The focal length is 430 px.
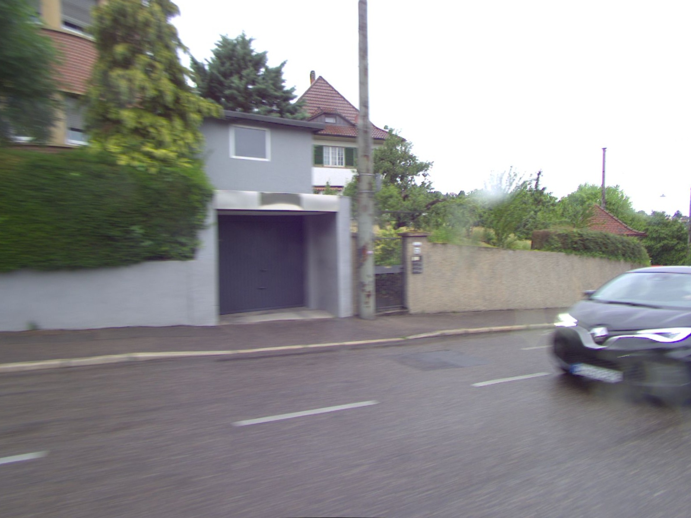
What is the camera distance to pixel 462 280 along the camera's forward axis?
12.0 m

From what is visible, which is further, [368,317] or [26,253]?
[368,317]

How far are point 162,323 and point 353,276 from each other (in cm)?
432

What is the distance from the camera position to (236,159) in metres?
10.3

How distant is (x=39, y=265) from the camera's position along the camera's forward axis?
679 cm

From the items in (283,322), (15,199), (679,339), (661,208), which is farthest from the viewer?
(661,208)

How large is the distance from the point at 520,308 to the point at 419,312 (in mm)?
3828

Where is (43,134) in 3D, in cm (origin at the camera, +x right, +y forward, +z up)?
(-609, 845, 242)

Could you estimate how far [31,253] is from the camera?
668 cm

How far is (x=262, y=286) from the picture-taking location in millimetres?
10271

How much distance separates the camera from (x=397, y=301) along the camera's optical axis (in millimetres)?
10935

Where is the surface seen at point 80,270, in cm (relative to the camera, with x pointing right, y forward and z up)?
(-451, 714, -18)

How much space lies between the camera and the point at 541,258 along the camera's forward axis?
45.9 feet

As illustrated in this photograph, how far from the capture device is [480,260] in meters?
12.5

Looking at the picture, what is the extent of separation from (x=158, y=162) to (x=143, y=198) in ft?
2.47

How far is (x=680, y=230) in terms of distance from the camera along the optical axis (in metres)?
50.1

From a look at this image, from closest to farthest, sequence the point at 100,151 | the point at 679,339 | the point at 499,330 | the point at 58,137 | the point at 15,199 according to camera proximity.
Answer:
the point at 679,339 < the point at 15,199 < the point at 100,151 < the point at 499,330 < the point at 58,137

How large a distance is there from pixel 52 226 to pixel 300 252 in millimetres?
5344

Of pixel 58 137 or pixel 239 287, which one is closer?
pixel 239 287

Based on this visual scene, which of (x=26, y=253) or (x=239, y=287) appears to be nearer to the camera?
(x=26, y=253)

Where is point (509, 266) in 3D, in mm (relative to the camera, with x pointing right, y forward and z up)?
(5006, 13119, -243)

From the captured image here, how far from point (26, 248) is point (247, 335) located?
3726mm

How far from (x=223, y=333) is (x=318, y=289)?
342 centimetres
